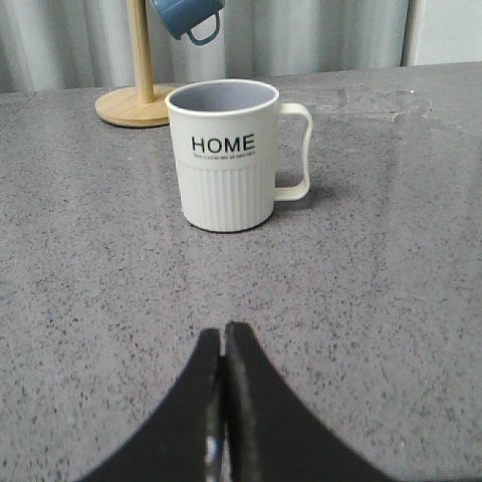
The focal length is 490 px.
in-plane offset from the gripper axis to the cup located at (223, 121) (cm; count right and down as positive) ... -0.1, -2.6
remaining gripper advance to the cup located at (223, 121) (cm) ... 22.0
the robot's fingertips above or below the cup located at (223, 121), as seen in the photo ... below
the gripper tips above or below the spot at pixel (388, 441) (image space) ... above
